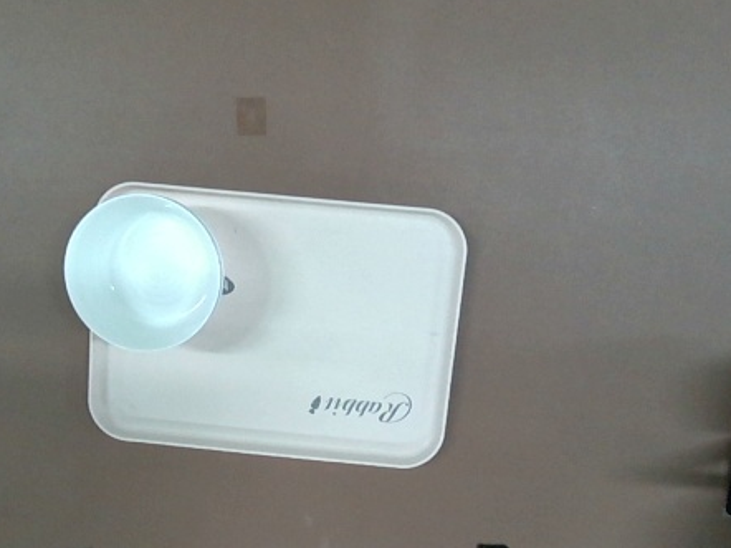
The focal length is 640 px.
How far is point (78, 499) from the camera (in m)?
0.574
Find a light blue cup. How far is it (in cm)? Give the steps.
Location: (143, 260)
Edge pixels: (144, 194), (144, 350)
Size in pixels = 350 - 194 = 156 px
Actual size ≈ 12.0 cm
Depth = focal length * actual size / size in pixels = 640 * 12.0 / 156 = 49.2 cm
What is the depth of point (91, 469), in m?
0.569
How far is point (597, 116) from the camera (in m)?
0.509
